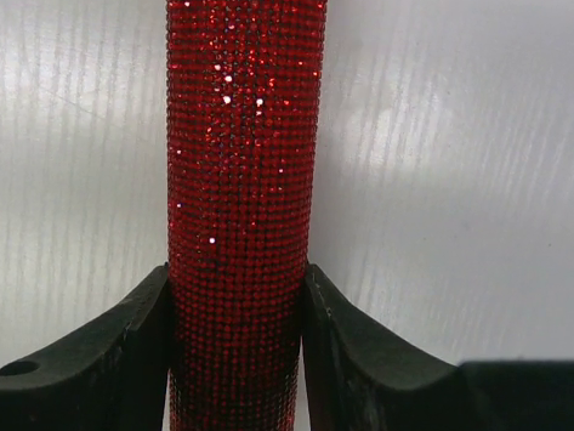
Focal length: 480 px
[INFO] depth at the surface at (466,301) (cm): 16.0
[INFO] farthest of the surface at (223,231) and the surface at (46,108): surface at (46,108)
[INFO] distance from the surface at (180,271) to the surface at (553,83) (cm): 12.0
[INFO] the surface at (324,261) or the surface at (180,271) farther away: surface at (324,261)
